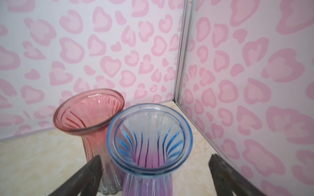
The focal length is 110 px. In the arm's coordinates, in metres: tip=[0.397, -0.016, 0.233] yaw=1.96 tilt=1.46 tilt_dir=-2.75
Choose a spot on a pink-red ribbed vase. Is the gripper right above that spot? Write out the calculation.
Pink-red ribbed vase: at (88, 115)
Spot straight below the gripper: (154, 172)
Offset right in the image ~ -0.122 m
Offset up in the image ~ 0.102 m
Image right, in the arm's axes = (cos(yaw), sin(yaw)) = (cos(1.96), sin(1.96)) = (-0.379, 0.925)
Image up, in the arm's axes = (-sin(yaw), cos(yaw)) = (-0.925, -0.379)
Move = offset right * image right + offset up * image up = -0.122 * (-0.379, 0.925) + 0.102 * (-0.925, -0.379) = (-0.048, -0.152) m
New position = tip + move = (0.397, -0.016) + (-0.048, -0.152) = (0.349, -0.168) m
Distance to move = sqrt((-0.048)**2 + (-0.152)**2) = 0.159 m
Lined up (within 0.02 m)? 0.159 >= 0.02, so no
